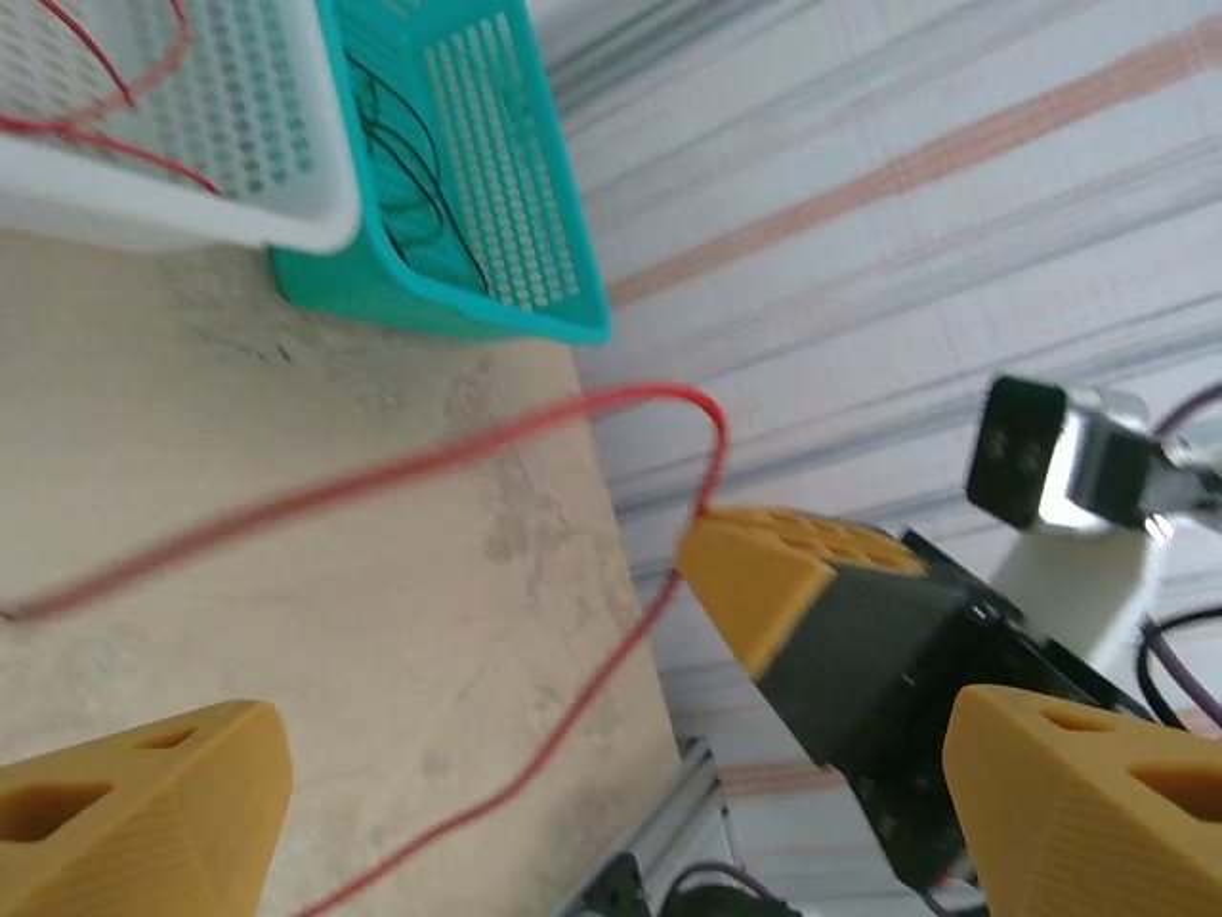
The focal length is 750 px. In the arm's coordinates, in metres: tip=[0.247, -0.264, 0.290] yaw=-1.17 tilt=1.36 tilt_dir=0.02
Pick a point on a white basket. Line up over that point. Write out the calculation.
White basket: pixel (249, 115)
Going straight down, the gripper lands: left of the picture
Error right in the picture ≈ -0.019 m (measured in the arm's xy plane; from this camera angle, the point appears right of the landing spot)
Error up in the picture ≈ 0.319 m
Picture right, in the arm's axes = (cos(yaw), sin(yaw)) = (cos(-1.17), sin(-1.17)) = (0.390, -0.921)
Picture up, in the arm's axes = (-sin(yaw), cos(yaw)) = (0.921, 0.390)
Move = error right × picture right + error up × picture up = -0.019 × (0.390, -0.921) + 0.319 × (0.921, 0.390) = (0.286, 0.142) m
New position = tip + move = (0.247, -0.264) + (0.286, 0.142) = (0.533, -0.122) m
Length of the move = √(0.286² + 0.142²) = 0.319 m
Lined up before the move (within 0.02 m)? 0.319 ≥ 0.02, so no
